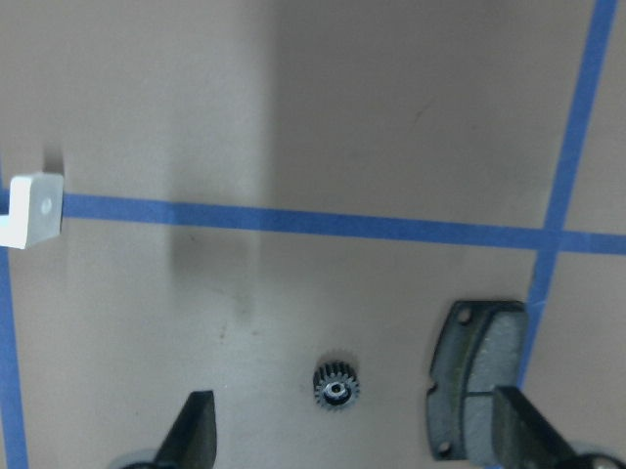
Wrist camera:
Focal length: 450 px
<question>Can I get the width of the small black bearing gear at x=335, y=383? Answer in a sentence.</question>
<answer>The breadth of the small black bearing gear at x=335, y=383 is about 2.2 cm.</answer>
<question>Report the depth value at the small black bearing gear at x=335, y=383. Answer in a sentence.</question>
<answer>From the look of it, the small black bearing gear at x=335, y=383 is 21.2 cm from the camera.</answer>
